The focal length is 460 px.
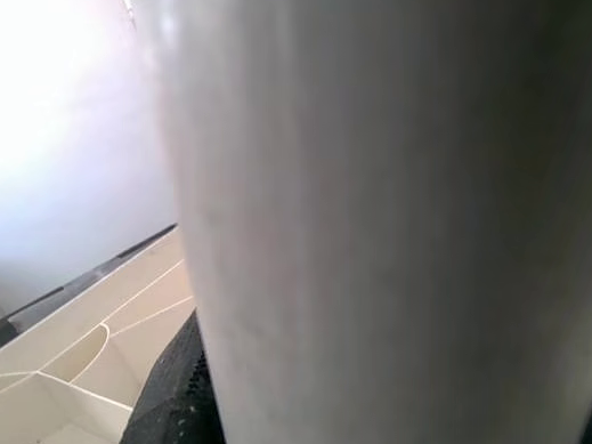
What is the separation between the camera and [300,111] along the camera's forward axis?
0.046 metres

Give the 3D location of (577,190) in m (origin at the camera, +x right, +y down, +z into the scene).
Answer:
(0.030, -0.003, 0.047)

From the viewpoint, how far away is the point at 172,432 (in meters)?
0.063

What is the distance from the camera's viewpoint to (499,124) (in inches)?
1.69

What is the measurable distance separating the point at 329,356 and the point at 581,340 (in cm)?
3.2

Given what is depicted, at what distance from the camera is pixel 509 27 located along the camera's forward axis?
4.0cm

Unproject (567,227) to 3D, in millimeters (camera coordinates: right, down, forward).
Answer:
(29, 1, 49)

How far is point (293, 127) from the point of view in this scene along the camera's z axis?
0.153 feet

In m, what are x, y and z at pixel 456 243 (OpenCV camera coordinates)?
(0.017, 0.002, 0.048)

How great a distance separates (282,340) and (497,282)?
0.085ft

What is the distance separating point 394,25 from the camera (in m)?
0.041

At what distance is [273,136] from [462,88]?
1.9cm

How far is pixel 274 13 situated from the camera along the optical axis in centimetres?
4.3

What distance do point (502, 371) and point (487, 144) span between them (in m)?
0.028

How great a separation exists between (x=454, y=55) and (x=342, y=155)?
0.014 metres

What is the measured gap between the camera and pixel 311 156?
0.154 ft

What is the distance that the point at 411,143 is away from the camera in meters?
0.044
